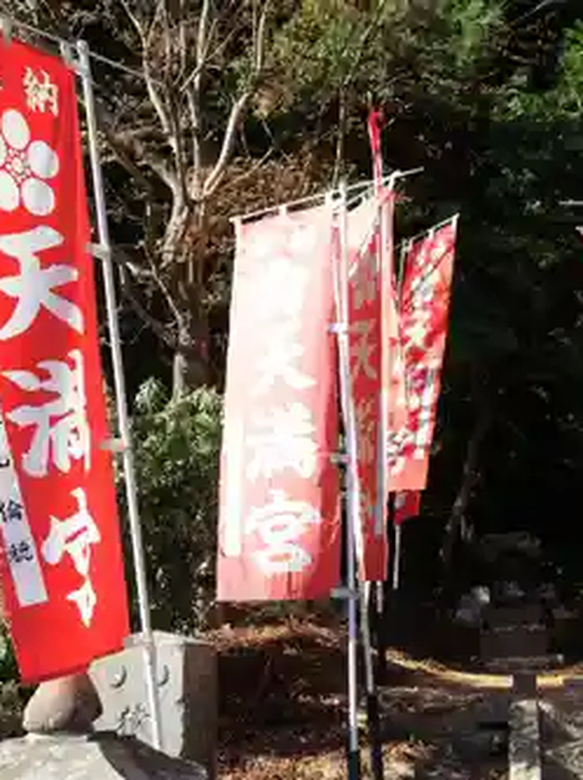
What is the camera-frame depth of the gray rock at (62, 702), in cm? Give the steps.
Edge pixels: (23, 711), (101, 710)
True span across the view ≈ 27.7 cm
Span in pixels = √((101 - 23)² + (711 - 710)²) = 78 px
Focal length ≈ 1150 px
Distance = focal length · true span / span in pixels = 1150 · 27.7 / 78 = 408.4 cm
